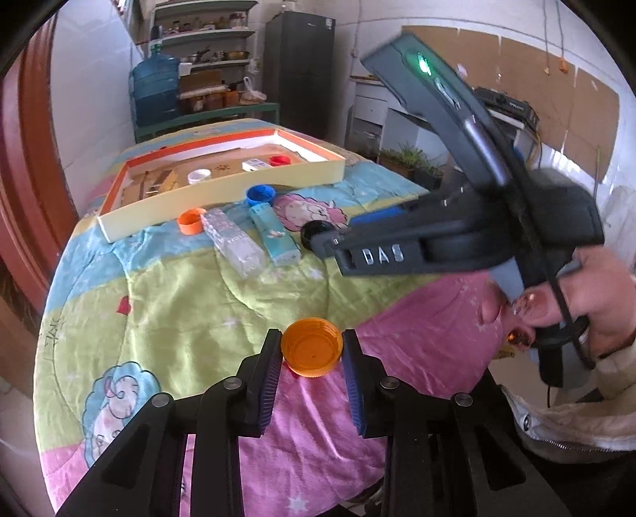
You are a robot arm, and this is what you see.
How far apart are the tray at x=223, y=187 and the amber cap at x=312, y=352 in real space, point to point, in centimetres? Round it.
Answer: 20 centimeters
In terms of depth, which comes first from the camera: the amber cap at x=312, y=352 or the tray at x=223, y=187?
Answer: the amber cap
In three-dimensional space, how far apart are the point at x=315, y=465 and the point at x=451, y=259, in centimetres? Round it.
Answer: 11 centimeters
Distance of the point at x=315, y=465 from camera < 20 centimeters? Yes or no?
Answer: yes
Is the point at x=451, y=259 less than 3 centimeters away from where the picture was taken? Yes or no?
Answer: no
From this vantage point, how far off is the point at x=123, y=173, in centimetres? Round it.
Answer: 28 centimeters
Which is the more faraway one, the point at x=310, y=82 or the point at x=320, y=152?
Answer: the point at x=310, y=82
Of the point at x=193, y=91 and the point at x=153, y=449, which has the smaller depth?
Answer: the point at x=153, y=449
